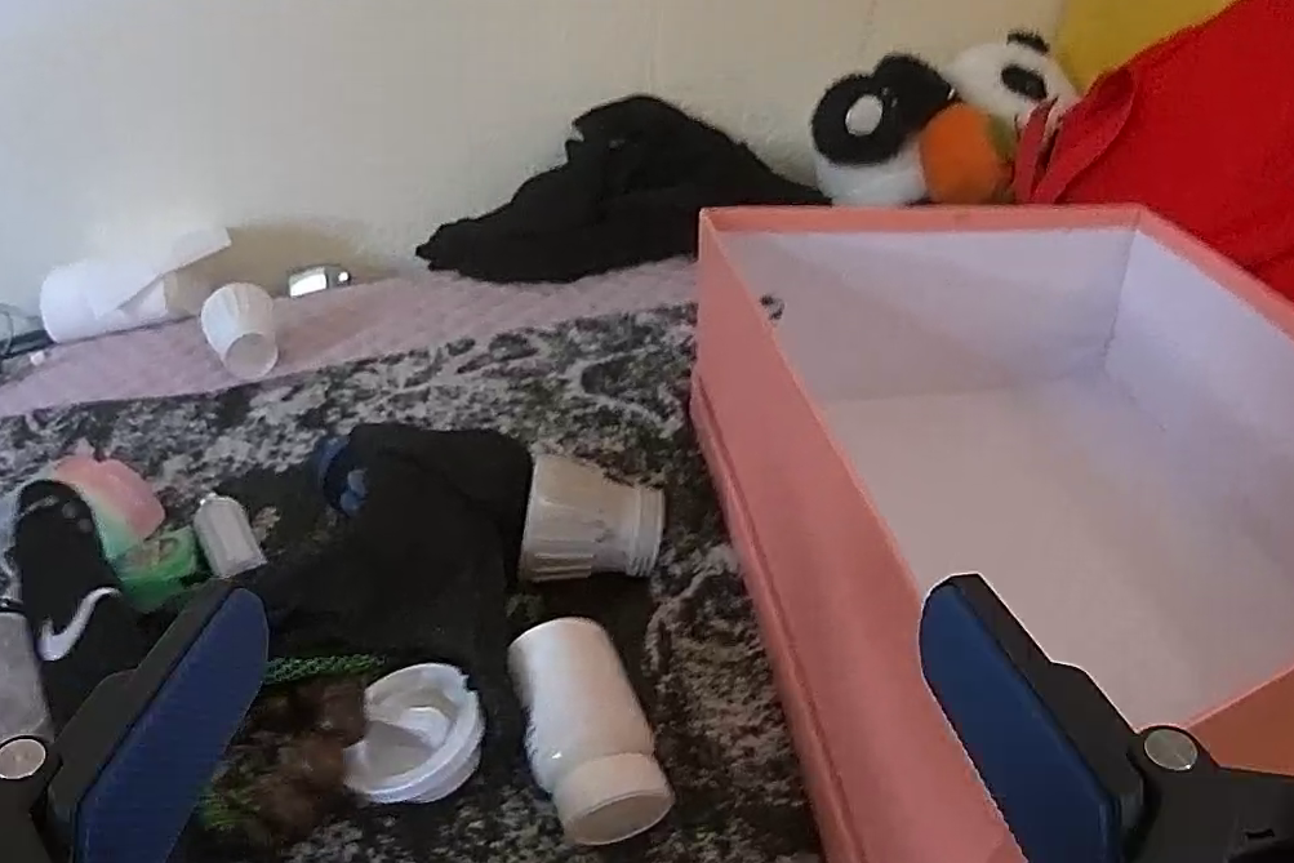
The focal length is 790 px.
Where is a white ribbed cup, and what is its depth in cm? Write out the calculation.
Location: (587, 517)
Endpoints: (526, 515), (661, 534)
Span in the image = sqrt((661 - 526)^2 + (534 - 515)^2) = 136 px
Physical span ≈ 6.2 cm
Depth = focal length * physical span / span in the image = 790 * 6.2 / 136 = 36.0 cm
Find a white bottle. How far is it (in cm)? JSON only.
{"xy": [587, 737], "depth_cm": 24.6}
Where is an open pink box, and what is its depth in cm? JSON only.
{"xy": [871, 517], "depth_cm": 20.2}
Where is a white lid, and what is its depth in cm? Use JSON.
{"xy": [413, 730], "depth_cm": 26.0}
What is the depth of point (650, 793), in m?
0.233
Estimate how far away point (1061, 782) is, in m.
0.065
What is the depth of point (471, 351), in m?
0.554
